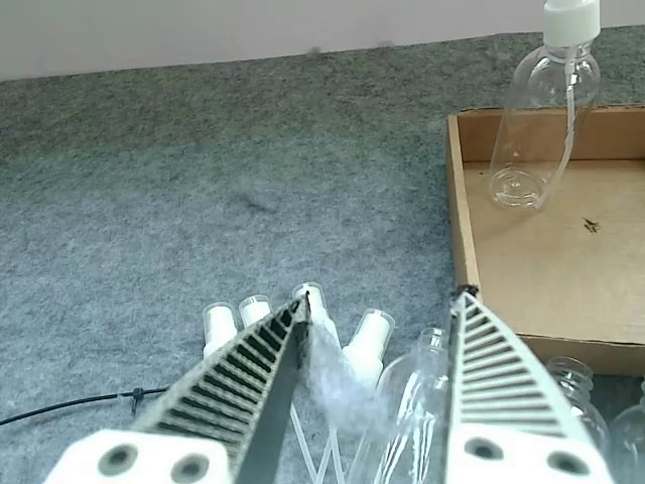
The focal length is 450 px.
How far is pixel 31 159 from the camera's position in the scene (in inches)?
14.51

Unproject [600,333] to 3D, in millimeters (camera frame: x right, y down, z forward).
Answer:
(141, 46, 231)

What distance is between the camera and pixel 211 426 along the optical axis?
85 millimetres

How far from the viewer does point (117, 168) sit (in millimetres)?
350

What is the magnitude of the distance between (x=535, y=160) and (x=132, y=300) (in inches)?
9.94

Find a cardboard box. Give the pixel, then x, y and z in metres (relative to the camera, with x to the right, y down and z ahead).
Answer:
(459, 202), at (0.073, -0.021, 0.242)

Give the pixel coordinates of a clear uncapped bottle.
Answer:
(413, 404)

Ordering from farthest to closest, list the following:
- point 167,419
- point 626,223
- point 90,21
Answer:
point 90,21, point 626,223, point 167,419

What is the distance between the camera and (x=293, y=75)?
40.2 centimetres

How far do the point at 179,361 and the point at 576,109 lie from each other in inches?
9.64

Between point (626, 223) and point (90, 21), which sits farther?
point (90, 21)

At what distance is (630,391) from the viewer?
0.213 m

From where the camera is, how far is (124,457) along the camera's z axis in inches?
2.88

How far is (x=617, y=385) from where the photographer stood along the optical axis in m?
0.215

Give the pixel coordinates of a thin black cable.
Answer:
(71, 402)

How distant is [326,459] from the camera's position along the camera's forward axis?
20.9 centimetres

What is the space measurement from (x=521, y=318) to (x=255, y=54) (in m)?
0.327

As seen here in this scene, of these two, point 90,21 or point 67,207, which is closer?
point 67,207

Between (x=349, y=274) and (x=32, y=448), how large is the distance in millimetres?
187

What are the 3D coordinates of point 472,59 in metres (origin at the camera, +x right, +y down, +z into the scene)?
(0.127, -0.154, 0.387)

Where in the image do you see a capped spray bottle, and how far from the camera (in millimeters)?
(539,132), 246 millimeters
